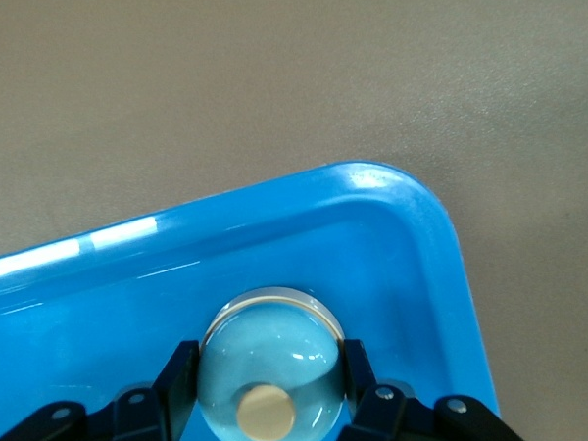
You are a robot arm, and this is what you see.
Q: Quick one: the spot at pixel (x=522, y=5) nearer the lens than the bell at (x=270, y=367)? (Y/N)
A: N.
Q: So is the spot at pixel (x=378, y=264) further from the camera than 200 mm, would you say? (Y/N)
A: N.
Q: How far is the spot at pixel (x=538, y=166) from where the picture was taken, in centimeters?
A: 16.1
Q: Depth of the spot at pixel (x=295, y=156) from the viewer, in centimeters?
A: 16.5
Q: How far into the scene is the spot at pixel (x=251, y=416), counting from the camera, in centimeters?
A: 12.6
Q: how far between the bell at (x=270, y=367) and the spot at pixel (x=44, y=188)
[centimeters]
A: 13.1
